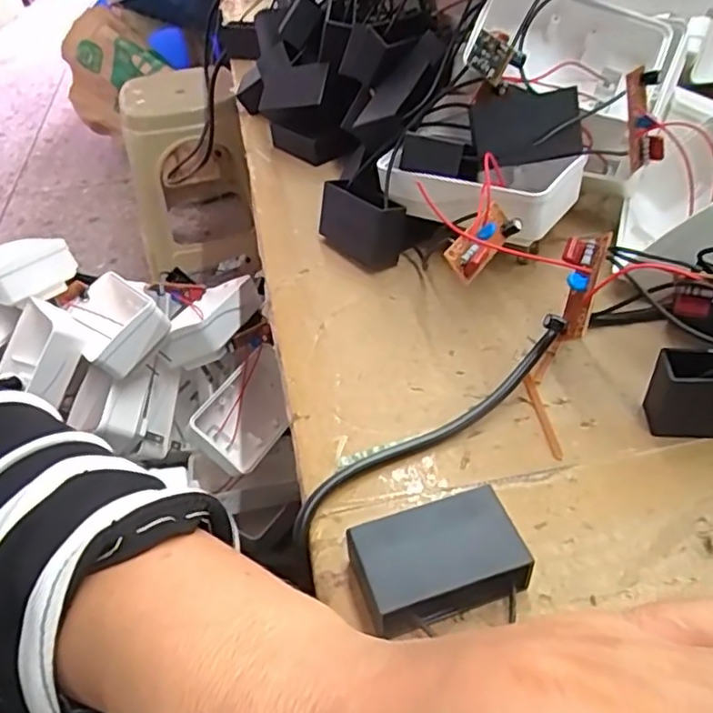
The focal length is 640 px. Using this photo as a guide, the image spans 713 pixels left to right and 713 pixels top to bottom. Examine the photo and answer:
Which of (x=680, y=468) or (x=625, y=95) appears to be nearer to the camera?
(x=680, y=468)

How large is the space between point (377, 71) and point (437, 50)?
0.034 m

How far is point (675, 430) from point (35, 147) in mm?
2692

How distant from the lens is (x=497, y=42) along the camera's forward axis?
28.2cm

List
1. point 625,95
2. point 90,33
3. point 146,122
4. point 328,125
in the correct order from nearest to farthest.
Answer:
point 625,95 → point 328,125 → point 146,122 → point 90,33

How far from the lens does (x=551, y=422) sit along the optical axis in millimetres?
244

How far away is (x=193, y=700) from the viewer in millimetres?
136

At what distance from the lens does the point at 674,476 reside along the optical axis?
22.3cm

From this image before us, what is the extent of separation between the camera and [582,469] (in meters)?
0.225

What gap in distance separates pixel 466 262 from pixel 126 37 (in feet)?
7.031

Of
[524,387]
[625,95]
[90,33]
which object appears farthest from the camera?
[90,33]

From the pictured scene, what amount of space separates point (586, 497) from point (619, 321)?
9.7 cm

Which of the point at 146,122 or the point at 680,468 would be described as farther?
the point at 146,122

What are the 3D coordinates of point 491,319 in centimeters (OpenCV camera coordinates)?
(6.1, -1.7, 28.9)

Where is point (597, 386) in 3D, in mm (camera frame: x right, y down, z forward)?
(96, 12, 255)

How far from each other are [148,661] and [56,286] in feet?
1.166

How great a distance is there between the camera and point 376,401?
25.4 centimetres

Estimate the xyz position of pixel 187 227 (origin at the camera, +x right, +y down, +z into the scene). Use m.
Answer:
(-0.509, -0.388, 1.938)

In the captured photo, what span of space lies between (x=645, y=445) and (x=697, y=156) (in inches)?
6.60

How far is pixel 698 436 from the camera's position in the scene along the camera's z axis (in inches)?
9.17

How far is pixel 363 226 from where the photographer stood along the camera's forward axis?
1.081ft

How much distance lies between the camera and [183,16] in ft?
6.801

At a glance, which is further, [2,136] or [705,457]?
[2,136]
